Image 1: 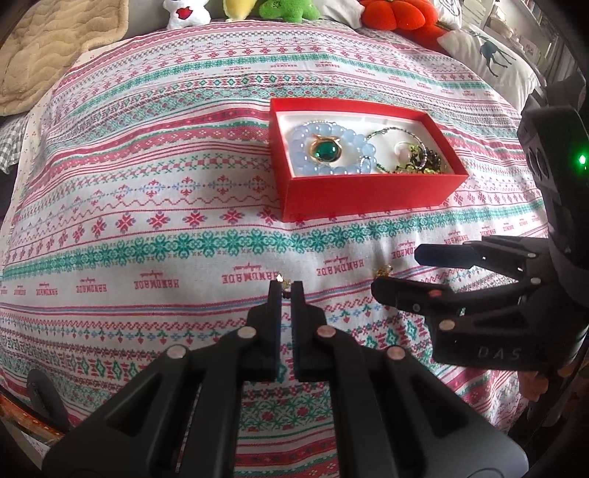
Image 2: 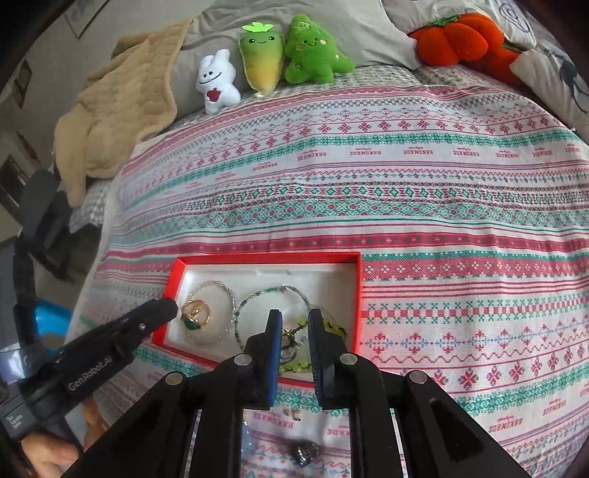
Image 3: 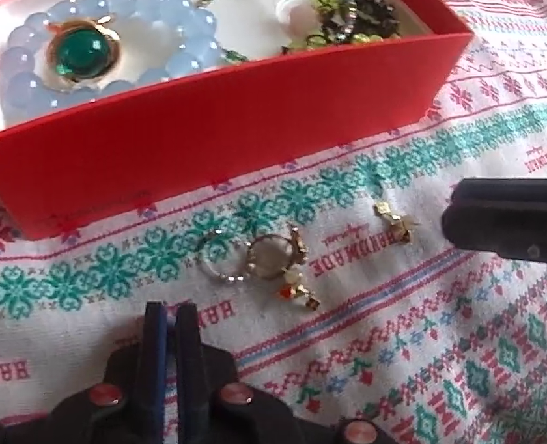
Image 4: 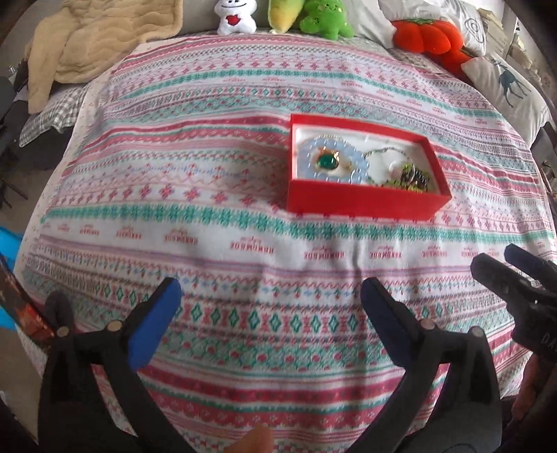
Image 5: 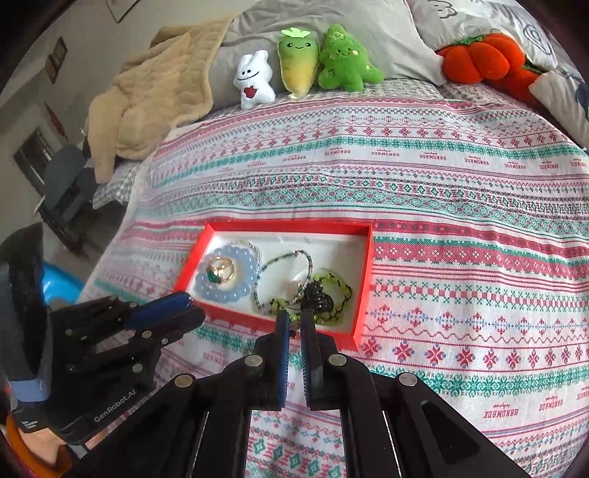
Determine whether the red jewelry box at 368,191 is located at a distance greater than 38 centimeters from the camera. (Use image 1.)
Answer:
no
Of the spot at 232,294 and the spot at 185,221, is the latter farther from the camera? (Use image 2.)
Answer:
yes
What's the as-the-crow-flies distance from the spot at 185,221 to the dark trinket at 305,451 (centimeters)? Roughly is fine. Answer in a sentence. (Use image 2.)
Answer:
The vector from the spot at 185,221 to the dark trinket at 305,451 has a length of 31 centimeters.
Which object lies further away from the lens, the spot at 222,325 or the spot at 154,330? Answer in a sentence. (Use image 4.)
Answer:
Between the spot at 222,325 and the spot at 154,330, the object deeper in the scene is the spot at 222,325.
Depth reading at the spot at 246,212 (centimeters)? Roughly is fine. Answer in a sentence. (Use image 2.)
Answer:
The z-distance from the camera to the spot at 246,212 is 27 centimeters.
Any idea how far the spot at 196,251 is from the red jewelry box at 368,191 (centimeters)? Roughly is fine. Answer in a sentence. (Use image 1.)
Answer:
The distance from the spot at 196,251 to the red jewelry box at 368,191 is 13 centimeters.
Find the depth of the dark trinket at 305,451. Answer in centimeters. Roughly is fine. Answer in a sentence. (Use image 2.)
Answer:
Along the camera's viewing axis, the dark trinket at 305,451 is 14 centimeters out.
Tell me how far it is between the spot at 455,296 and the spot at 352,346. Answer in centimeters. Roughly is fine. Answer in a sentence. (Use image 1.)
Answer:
Measured point to point, the spot at 455,296 and the spot at 352,346 are 6 centimeters apart.
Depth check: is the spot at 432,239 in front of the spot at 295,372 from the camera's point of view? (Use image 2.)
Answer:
no
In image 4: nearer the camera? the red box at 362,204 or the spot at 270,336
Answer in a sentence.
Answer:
Of the red box at 362,204 and the spot at 270,336, the one in front from the camera's view is the spot at 270,336.
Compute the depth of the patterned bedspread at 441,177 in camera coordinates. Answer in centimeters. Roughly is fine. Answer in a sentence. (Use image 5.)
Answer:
Seen from the camera, the patterned bedspread at 441,177 lies at a depth of 24 centimeters.
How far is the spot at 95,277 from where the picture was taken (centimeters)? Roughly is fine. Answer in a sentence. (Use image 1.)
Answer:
The spot at 95,277 lies at roughly 13 centimeters from the camera.
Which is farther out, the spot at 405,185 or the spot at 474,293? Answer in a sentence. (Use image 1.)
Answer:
In terms of distance to the camera, between the spot at 405,185 and the spot at 474,293 the larger belongs to the spot at 405,185.
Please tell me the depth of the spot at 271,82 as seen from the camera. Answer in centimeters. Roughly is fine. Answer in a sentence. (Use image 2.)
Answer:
From the lens, the spot at 271,82 is about 44 centimeters away.
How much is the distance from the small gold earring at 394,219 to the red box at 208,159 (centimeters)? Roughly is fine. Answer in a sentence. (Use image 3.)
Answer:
The distance of the small gold earring at 394,219 from the red box at 208,159 is about 8 centimeters.
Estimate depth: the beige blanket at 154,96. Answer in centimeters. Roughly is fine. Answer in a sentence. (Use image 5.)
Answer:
From the lens, the beige blanket at 154,96 is about 62 centimeters away.
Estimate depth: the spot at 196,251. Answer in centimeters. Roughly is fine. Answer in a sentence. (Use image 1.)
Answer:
From the lens, the spot at 196,251 is about 15 centimeters away.
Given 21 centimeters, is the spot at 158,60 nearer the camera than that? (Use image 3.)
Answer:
yes
